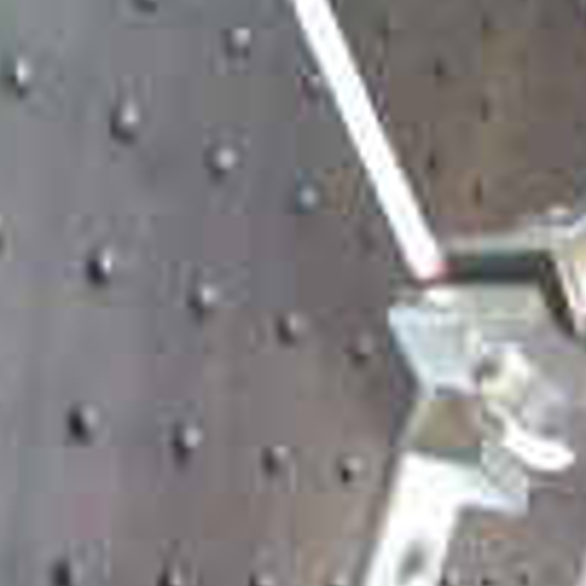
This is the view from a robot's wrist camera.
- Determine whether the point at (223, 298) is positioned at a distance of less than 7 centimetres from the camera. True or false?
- false
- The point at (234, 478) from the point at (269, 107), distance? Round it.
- 7 centimetres
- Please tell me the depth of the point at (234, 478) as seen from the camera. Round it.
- 14 centimetres
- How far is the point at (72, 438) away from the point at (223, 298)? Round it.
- 4 centimetres
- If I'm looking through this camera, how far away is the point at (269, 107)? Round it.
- 15 centimetres
